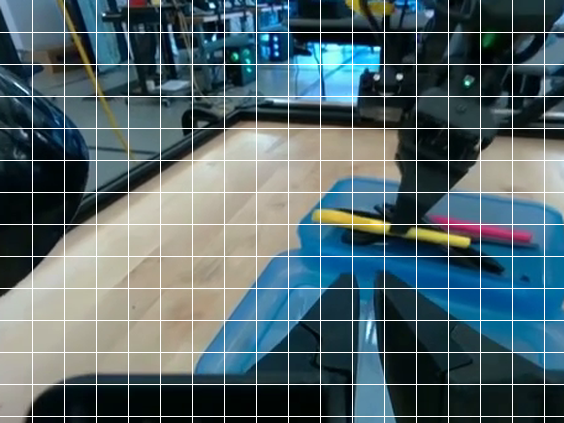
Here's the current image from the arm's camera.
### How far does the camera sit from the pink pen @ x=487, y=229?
0.368 m

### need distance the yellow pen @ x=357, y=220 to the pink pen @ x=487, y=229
0.134 m

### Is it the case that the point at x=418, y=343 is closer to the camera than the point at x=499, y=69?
yep

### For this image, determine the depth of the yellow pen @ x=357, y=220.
0.349 m

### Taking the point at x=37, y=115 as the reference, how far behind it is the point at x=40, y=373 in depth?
0.093 m

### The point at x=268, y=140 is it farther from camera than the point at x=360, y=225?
yep

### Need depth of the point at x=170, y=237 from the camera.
0.428 m

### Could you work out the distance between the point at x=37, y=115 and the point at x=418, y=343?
0.191 m

